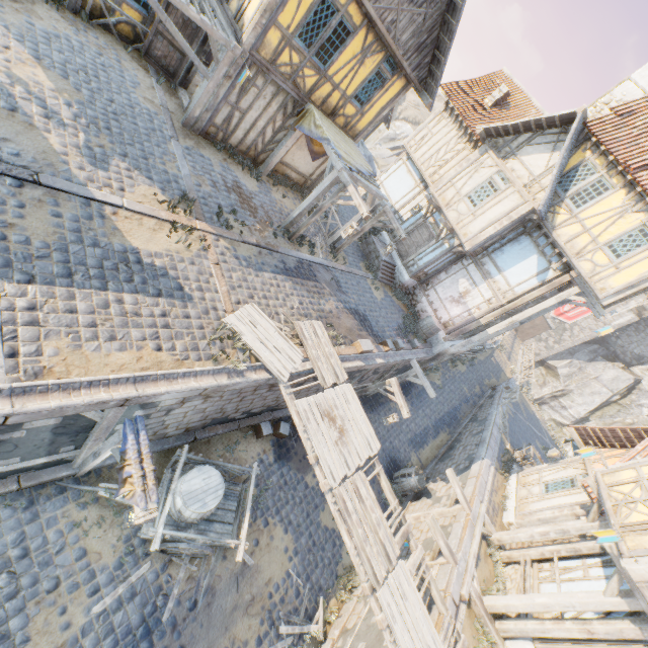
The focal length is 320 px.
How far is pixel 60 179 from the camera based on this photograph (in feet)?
20.5

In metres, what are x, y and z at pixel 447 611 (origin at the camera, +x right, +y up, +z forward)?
(3.00, -7.00, 7.90)

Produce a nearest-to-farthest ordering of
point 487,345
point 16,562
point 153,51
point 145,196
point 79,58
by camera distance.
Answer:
point 16,562 < point 145,196 < point 79,58 < point 153,51 < point 487,345

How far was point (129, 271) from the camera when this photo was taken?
641 centimetres

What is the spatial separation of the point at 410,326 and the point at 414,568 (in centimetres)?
1047

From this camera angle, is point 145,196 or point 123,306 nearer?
point 123,306

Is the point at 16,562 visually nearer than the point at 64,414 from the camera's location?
No

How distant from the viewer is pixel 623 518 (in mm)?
7816

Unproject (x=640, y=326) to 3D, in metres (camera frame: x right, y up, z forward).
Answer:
(39.37, -0.31, 40.31)

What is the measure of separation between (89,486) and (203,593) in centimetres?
357

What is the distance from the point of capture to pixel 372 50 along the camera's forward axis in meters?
10.4

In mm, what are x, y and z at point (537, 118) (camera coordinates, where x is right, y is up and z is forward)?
(8726, 8395, 13266)

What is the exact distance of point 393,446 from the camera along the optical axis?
15.9m

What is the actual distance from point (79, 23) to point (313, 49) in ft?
21.8

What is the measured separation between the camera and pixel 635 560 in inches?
264

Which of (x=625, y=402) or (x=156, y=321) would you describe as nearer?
(x=156, y=321)

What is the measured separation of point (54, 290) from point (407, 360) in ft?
40.9

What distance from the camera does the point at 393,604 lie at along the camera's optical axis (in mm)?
6715

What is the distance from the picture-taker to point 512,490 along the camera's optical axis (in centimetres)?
1451

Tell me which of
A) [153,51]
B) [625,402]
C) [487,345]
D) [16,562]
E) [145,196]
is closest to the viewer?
[16,562]

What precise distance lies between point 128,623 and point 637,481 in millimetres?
12614

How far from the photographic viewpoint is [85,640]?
19.2 ft

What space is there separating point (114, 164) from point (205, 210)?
7.35 feet
